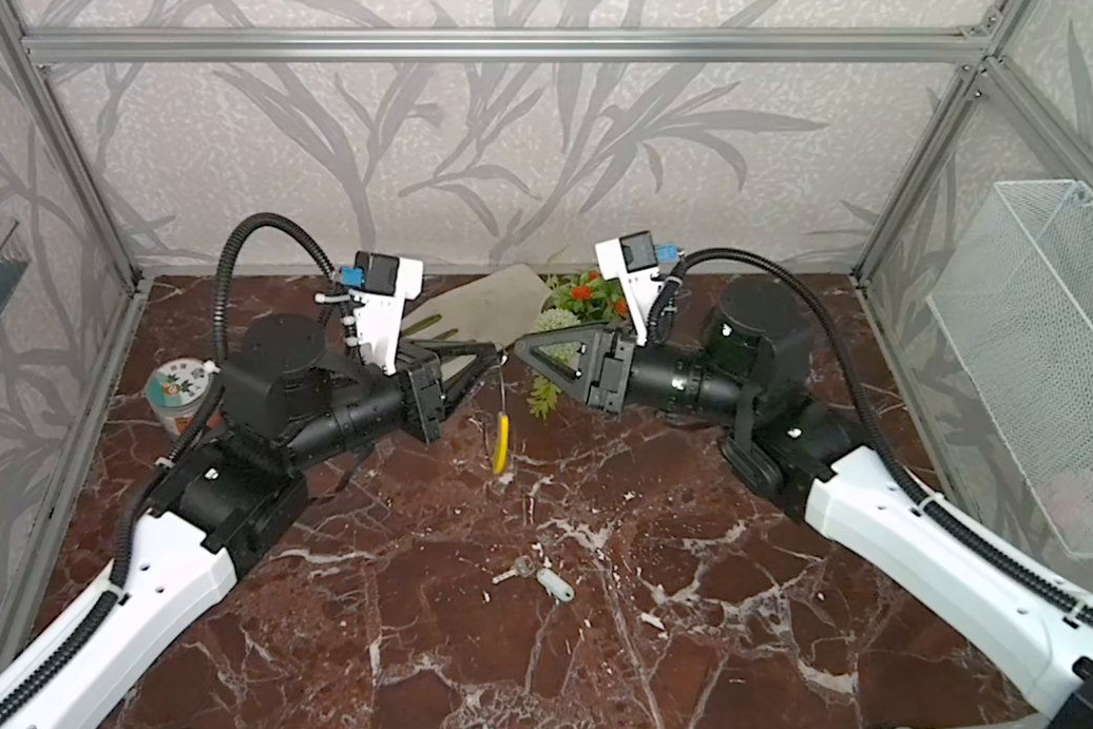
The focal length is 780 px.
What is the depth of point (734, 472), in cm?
59.6
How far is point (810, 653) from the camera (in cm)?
86.4
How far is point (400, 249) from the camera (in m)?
1.253
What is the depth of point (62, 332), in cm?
111.5
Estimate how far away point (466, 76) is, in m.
1.035
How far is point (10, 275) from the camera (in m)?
0.769
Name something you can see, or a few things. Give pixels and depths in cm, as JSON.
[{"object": "white pot with flowers", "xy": [578, 299], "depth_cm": 99.6}, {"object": "beige gardening glove", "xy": [495, 306], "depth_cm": 119.5}]
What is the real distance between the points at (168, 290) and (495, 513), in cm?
63.9
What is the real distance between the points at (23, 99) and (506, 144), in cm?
64.1
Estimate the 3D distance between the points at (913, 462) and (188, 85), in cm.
108.6
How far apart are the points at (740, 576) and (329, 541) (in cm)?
49.6
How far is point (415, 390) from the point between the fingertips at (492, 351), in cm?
10.9
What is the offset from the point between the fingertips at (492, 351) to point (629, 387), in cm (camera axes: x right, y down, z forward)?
11.2, 2.9, -2.8
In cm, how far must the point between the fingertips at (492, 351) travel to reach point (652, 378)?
13.5
